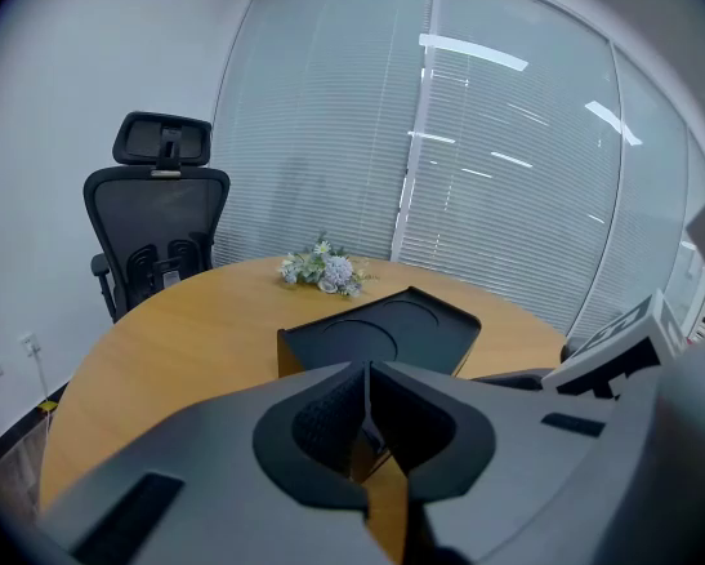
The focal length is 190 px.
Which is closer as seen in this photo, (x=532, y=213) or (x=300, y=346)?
(x=300, y=346)

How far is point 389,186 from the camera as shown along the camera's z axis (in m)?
0.682

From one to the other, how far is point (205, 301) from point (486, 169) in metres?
0.921

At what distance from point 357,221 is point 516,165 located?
671mm

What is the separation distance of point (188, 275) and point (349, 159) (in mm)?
804

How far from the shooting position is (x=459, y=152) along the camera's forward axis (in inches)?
22.37

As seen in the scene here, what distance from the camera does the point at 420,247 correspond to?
2.402 feet

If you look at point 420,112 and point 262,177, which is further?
point 262,177

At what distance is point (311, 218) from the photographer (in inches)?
31.60

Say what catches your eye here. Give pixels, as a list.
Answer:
- black office chair (160, 218)

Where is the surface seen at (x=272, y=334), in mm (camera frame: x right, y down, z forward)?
(-115, 76, 270)

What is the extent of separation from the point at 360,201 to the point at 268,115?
0.594m

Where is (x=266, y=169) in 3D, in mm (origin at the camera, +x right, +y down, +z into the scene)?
(-397, -503, 767)

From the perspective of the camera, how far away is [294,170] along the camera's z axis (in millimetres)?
743

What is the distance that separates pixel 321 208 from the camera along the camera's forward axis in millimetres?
776

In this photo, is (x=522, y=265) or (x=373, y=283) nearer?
(x=373, y=283)

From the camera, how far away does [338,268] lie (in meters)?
0.390

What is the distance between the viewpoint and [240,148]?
75.3 centimetres
